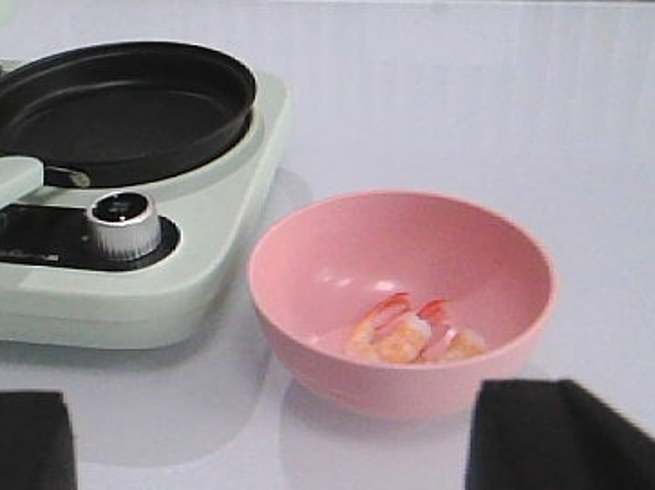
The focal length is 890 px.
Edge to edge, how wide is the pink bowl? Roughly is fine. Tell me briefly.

Maybe 5 inches.

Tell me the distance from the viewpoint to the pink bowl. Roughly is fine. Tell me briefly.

Maybe 17 inches.

